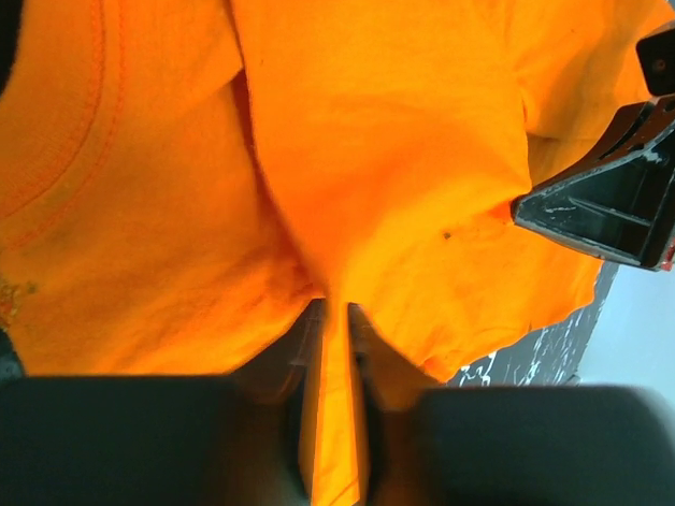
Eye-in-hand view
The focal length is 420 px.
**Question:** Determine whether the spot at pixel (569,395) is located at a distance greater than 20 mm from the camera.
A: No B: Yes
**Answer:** B

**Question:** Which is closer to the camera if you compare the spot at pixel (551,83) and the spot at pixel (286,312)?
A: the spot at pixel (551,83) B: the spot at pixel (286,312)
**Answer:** B

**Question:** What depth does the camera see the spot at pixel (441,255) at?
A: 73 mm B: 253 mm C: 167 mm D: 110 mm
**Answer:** B

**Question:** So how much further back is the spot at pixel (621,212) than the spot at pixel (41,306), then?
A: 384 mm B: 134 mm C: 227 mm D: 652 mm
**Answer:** B

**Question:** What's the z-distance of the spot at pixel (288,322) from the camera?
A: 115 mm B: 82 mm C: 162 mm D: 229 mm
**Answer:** A

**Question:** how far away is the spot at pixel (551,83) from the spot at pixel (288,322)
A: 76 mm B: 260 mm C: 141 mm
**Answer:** B

